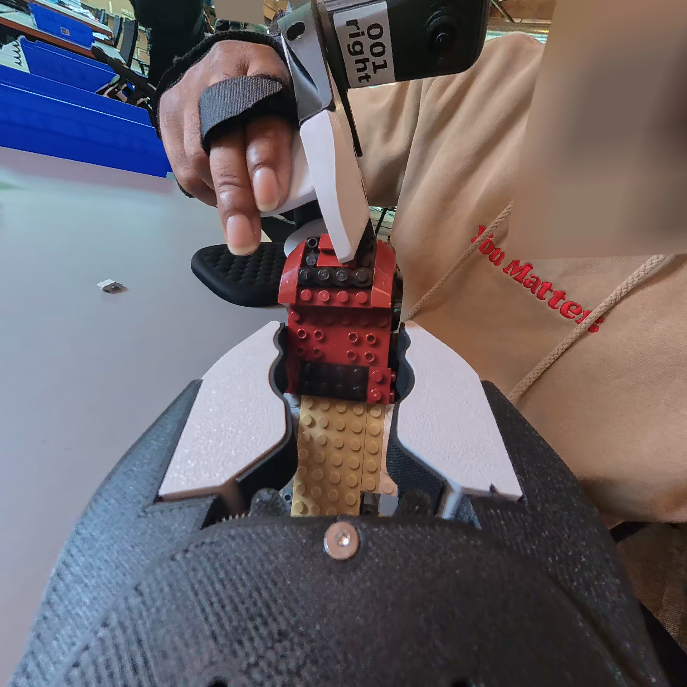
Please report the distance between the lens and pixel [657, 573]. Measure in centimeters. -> Pixel [657, 573] sits about 110.8 centimeters away.
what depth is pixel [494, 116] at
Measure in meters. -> Approximately 0.248 meters.
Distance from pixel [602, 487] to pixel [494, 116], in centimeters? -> Approximately 30.5 centimeters.
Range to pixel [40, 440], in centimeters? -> 16.9 centimeters.
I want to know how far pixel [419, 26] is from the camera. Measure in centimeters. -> It's 15.2 centimeters away.
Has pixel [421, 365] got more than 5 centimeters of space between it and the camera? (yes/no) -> Yes
